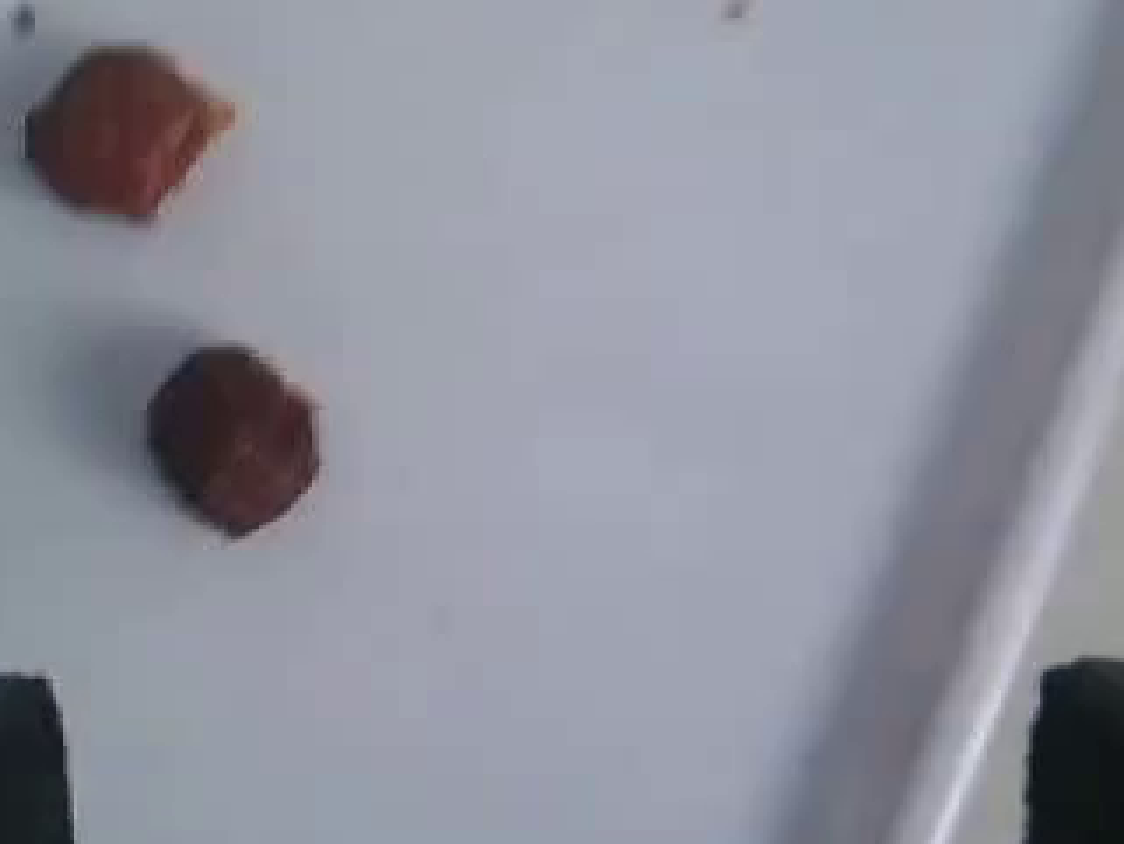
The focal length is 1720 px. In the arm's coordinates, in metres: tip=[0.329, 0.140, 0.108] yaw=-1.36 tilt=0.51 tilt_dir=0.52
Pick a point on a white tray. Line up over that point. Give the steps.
White tray: pixel (519, 786)
Where the gripper would land: (674, 667)
Gap right in the picture ≈ -0.021 m
Gap up in the picture ≈ -0.017 m
Picture right, in the arm's axes = (cos(yaw), sin(yaw)) = (cos(-1.36), sin(-1.36)) = (0.209, -0.978)
Picture up, in the arm's axes = (-sin(yaw), cos(yaw)) = (0.978, 0.209)
Move = gap right × picture right + gap up × picture up = -0.021 × (0.209, -0.978) + (-0.017) × (0.978, 0.209) = (-0.021, 0.017) m
Target = tip + move = (0.329, 0.140) + (-0.021, 0.017) = (0.308, 0.157) m
Length of the move = √((-0.021)² + 0.017²) = 0.027 m
Lined up before the move (within 0.02 m)? 0.027 ≥ 0.02, so no
